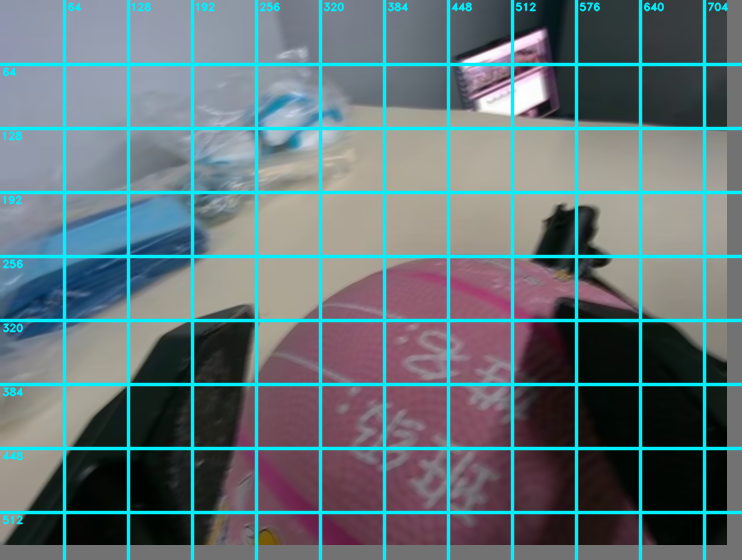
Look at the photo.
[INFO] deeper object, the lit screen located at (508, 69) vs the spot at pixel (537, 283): lit screen located at (508, 69)
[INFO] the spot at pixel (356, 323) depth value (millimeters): 110
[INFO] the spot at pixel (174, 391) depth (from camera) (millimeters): 63
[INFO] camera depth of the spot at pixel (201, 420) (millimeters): 70
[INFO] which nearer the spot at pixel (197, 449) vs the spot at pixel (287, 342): spot at pixel (197, 449)
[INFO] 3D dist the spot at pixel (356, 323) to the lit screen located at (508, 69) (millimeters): 933
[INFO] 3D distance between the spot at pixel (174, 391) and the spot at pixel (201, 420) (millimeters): 10
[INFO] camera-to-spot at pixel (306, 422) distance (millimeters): 95
